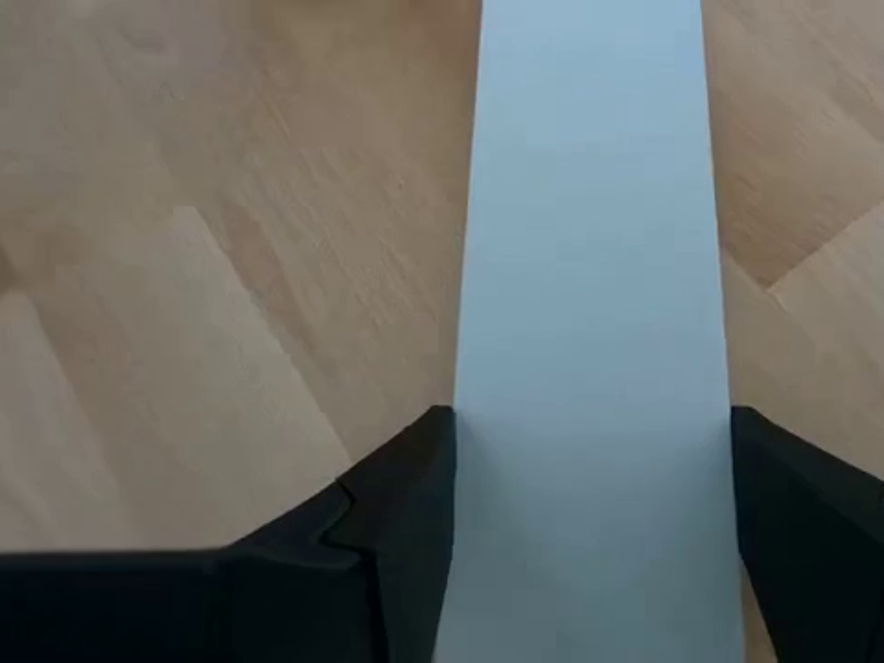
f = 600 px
wrist cam says up or down from the gripper axis for the white strip at pixel (593, 581)?
[A] down
[B] up
A

Guess how far the white strip at pixel (593, 581) is from the lens.
[A] 10cm
[B] 19cm
[C] 7cm
[D] 13cm
A

